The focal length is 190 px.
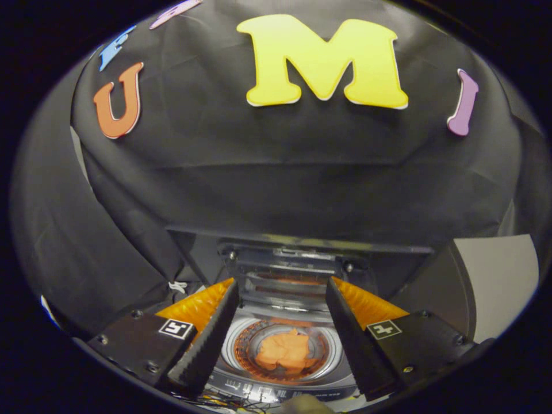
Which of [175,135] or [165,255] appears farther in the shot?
[165,255]

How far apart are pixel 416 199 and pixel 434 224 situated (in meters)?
0.21

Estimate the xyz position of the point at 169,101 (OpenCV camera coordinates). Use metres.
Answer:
(-0.289, -0.322, 0.350)

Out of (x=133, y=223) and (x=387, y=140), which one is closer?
(x=387, y=140)

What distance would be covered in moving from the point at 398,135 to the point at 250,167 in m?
0.40

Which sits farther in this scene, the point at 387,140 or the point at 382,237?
the point at 382,237

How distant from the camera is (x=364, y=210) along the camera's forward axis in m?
0.53

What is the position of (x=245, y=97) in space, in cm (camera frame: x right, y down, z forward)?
(-7.5, -28.7, 34.9)

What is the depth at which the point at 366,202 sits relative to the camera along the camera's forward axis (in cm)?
51.1

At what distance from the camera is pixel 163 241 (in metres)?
0.77

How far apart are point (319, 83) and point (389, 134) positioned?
22.0 cm

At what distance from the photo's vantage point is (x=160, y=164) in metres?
0.49

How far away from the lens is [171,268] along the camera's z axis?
90.5cm

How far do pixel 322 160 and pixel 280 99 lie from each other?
20.2 cm

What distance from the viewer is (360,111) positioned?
1.107 ft

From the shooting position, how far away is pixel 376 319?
0.08 meters

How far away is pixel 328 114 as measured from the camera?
0.36m
